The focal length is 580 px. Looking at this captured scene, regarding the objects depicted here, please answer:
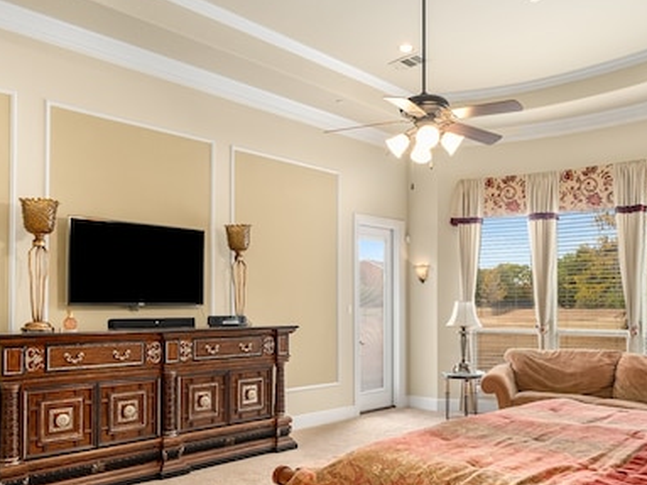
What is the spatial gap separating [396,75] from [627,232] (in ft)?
9.22

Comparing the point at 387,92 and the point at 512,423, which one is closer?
the point at 512,423

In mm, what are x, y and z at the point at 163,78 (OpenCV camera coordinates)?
(-1355, -1374, 5168)

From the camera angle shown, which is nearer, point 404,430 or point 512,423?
point 512,423

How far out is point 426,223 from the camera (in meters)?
7.20

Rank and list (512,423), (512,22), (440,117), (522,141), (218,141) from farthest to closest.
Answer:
(522,141)
(218,141)
(512,22)
(440,117)
(512,423)

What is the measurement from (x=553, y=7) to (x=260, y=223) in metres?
3.11

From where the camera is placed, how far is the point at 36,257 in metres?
4.26

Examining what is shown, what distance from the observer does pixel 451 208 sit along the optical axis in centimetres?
703

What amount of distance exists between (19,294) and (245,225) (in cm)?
194

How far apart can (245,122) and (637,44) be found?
3.55 meters

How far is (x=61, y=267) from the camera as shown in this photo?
14.6 ft

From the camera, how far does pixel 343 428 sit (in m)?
5.81

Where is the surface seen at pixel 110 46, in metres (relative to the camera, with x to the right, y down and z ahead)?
(-1.66, -1.52, 4.82)

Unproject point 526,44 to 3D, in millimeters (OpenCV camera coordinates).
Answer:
(1727, -1661, 4990)

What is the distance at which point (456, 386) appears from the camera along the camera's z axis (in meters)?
6.73

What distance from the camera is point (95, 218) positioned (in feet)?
15.2

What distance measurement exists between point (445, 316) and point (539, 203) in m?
1.72

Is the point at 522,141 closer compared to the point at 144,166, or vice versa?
the point at 144,166

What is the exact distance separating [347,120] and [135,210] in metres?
2.62

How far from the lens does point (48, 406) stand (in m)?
3.77

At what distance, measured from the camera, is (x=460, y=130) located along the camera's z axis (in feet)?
12.4

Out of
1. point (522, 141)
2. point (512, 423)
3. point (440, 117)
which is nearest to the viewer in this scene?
point (512, 423)
